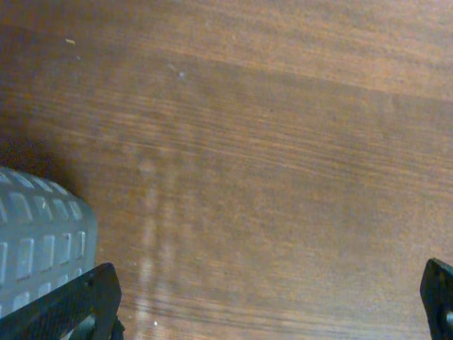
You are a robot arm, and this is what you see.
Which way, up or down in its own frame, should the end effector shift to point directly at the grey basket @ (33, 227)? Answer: down
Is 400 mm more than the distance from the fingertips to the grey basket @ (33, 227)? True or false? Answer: true
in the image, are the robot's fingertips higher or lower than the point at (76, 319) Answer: higher
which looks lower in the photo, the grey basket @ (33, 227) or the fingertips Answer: the fingertips
